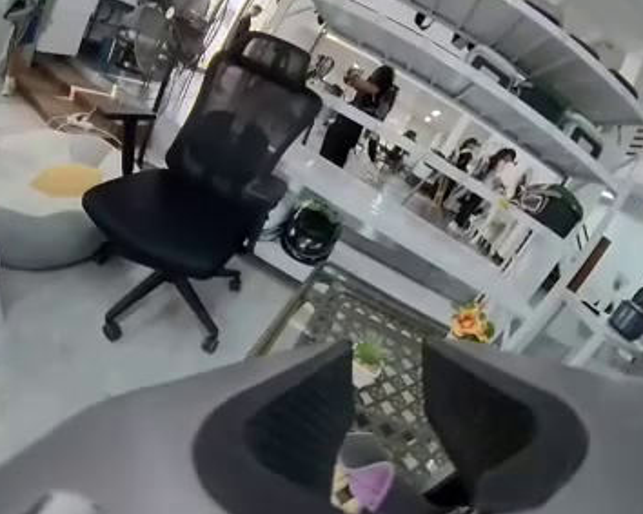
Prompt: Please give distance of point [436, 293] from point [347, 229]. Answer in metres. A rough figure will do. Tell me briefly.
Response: 0.8 metres

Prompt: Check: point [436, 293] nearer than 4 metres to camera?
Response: Yes.

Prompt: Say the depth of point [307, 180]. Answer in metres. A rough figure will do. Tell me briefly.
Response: Roughly 1.3 metres from the viewpoint.

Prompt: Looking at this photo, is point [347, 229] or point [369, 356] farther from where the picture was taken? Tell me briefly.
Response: Farther: point [347, 229]

